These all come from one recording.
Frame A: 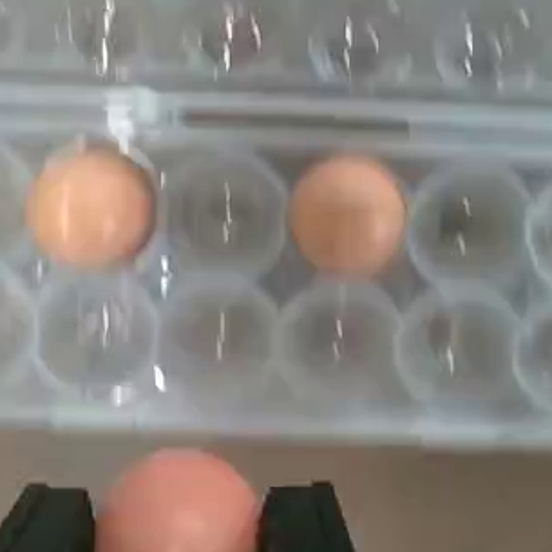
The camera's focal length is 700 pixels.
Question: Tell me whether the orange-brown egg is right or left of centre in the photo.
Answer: left

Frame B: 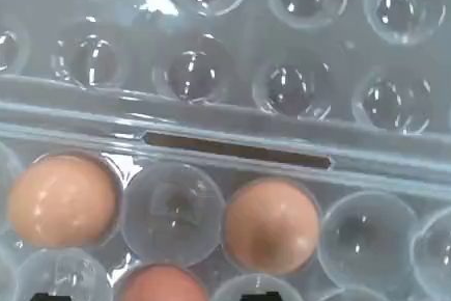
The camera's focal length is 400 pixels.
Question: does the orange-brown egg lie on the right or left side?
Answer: left

